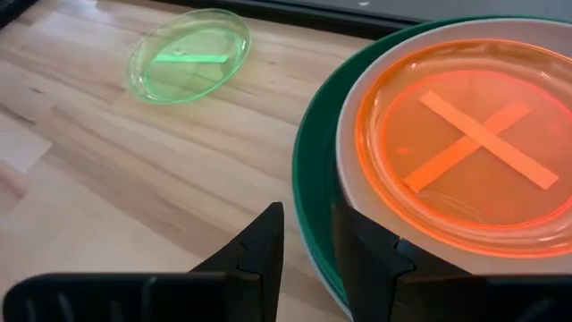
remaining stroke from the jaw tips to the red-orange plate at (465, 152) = 0.071 m
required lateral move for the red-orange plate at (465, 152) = Right
